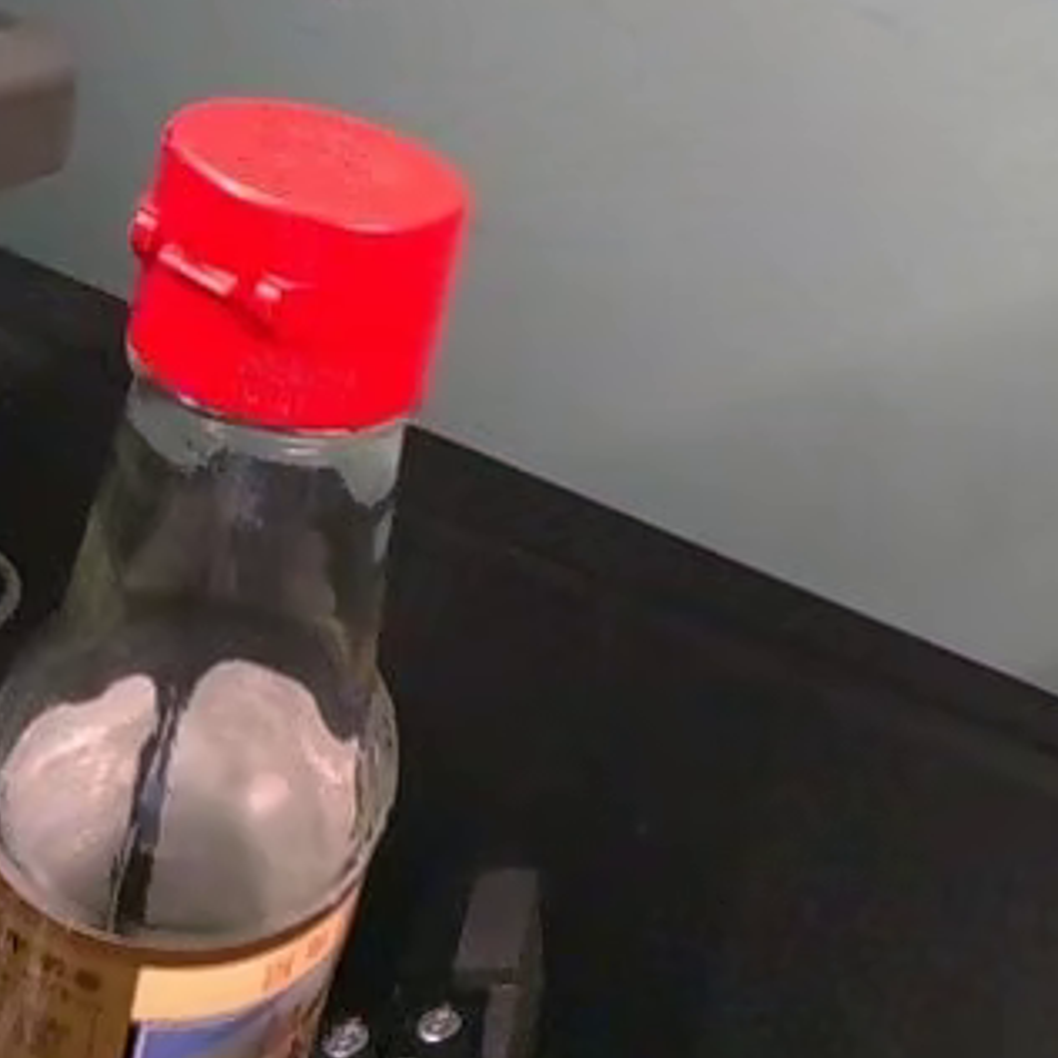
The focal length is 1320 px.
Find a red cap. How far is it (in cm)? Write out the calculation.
Location: (296, 232)
Edge pixels: (136, 224), (442, 308)
Size in the image = sqrt((442 - 136)^2 + (308 - 224)^2) = 317 px
Real size ≈ 2.8 cm
Depth = focal length * real size / size in the image = 1320 * 2.8 / 317 = 11.7 cm
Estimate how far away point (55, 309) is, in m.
0.41
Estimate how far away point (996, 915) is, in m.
0.32
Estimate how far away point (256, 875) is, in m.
0.14
